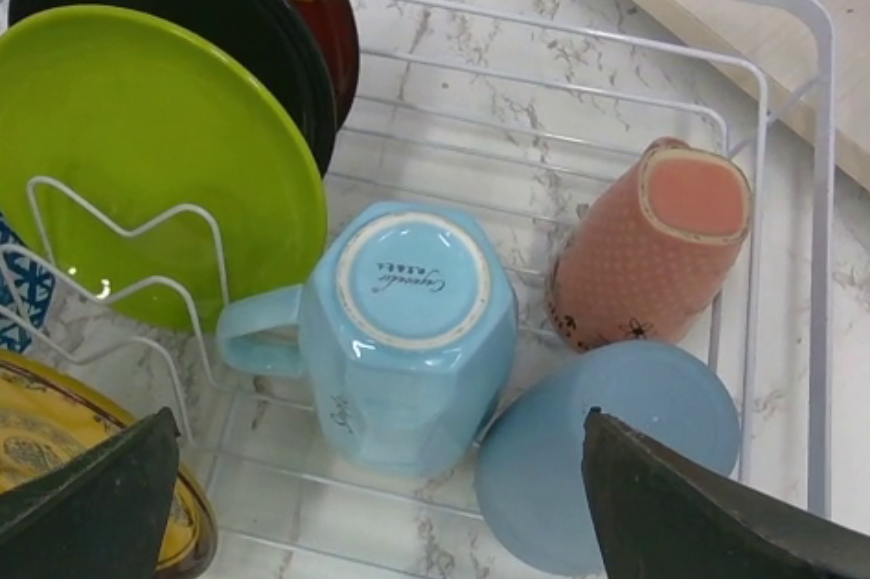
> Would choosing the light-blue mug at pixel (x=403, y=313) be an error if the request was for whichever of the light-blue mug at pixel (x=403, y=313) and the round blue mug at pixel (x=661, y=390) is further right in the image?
yes
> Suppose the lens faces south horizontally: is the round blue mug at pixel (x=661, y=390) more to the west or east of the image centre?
west
